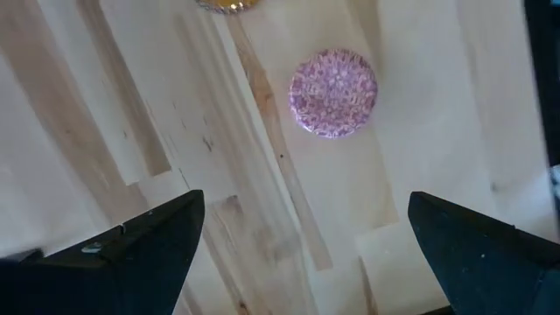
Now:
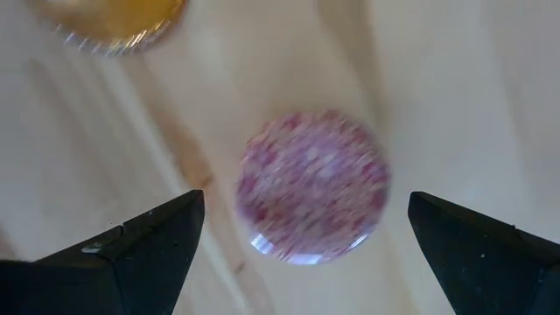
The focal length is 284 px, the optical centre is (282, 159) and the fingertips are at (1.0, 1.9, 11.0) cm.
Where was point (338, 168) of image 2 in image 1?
[348, 81]
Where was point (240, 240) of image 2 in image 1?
[283, 137]
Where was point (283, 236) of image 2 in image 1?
[314, 117]
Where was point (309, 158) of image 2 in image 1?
[332, 74]
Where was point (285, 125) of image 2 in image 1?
[319, 55]
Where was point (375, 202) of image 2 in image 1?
[367, 104]
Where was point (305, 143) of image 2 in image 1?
[330, 65]
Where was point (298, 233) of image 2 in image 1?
[322, 116]
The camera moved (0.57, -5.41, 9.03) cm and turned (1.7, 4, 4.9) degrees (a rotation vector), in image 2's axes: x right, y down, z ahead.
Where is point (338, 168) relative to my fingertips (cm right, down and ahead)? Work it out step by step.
Same point in image 1: (348, 81)
Lens distortion: small
Corrected for the turn = (348, 81) rotated by (-1.7, -4, -4.9) degrees = (321, 87)
Disparity in y = 87 - 168 = -81 px
Pixels from centre = 87 - 159 = -72 px
Depth = (focal length × move down - pixels from centre × move ahead) / disparity = (284 × (-5.41) - (-72) × 9.03) / (-81) = (-1536.44 - (-650.16)) / (-81) = -886.28 / (-81) = 10.9 cm
Right of the camera = (x - centre x) × depth / focal length = (338 - 282) × 10.9 / 284 = 2.1 cm
Down from the camera = (y - centre y) × depth / focal length = (168 - 159) × 10.9 / 284 = 0.3 cm
From the fingertips = (right, down, depth) - fingertips = (2.1, 0.3, 10.9) - (1.0, 1.9, 11.0) = (1.1, -1.6, -0.1) cm
Is that point where the fingertips would close? maybe
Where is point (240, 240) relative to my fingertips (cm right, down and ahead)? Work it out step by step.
Same point in image 1: (283, 137)
Lens distortion: small
Corrected for the turn = (283, 137) rotated by (-1.7, -4, -4.9) degrees = (262, 146)
Disparity in y = 146 - 240 = -94 px
Pixels from centre = 146 - 159 = -13 px
Depth = (focal length × move down - pixels from centre × move ahead) / disparity = (284 × (-5.41) - (-13) × 9.03) / (-94) = (-1536.44 - (-117.39)) / (-94) = -1419.05 / (-94) = 15.1 cm
Right of the camera = (x - centre x) × depth / focal length = (240 - 282) × 15.1 / 284 = -2.2 cm
Down from the camera = (y - centre y) × depth / focal length = (240 - 159) × 15.1 / 284 = 4.3 cm
From the fingertips = (right, down, depth) - fingertips = (-2.2, 4.3, 15.1) - (1.0, 1.9, 11.0) = (-3.2, 2.4, 4.1) cm
Is that point where the fingertips would close? no
